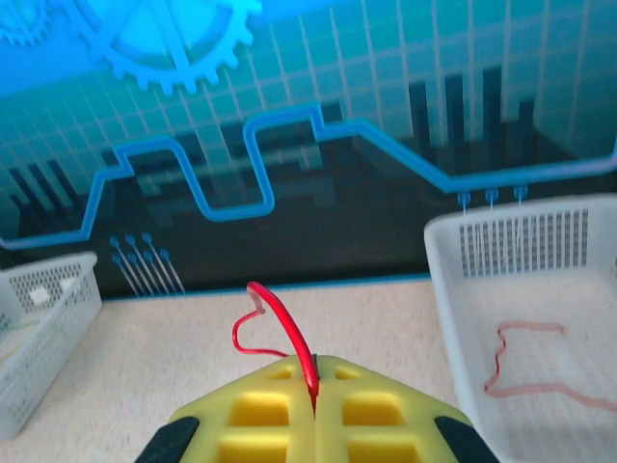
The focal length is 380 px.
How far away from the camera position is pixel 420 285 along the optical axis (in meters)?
0.59

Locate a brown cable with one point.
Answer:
(525, 390)

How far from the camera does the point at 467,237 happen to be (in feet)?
1.75

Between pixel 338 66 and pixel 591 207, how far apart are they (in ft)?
1.23

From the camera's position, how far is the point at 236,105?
51.6 centimetres

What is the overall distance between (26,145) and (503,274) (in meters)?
0.77

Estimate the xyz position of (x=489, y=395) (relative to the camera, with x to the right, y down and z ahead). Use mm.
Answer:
(198, 177, 413)

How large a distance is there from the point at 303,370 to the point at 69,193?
2.349ft

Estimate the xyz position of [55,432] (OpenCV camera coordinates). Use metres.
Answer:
(-0.356, 0.276, 0.523)

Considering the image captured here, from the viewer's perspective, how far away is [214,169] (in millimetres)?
577

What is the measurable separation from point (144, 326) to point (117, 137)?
1.075 ft

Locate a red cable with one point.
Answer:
[280,317]

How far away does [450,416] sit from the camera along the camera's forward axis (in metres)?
0.06

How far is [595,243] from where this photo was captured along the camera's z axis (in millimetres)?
500

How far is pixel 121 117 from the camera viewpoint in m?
0.56

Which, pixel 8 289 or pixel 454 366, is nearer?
pixel 454 366

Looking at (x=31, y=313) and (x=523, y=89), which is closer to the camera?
(x=523, y=89)

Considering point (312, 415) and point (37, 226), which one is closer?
point (312, 415)

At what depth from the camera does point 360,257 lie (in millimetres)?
623
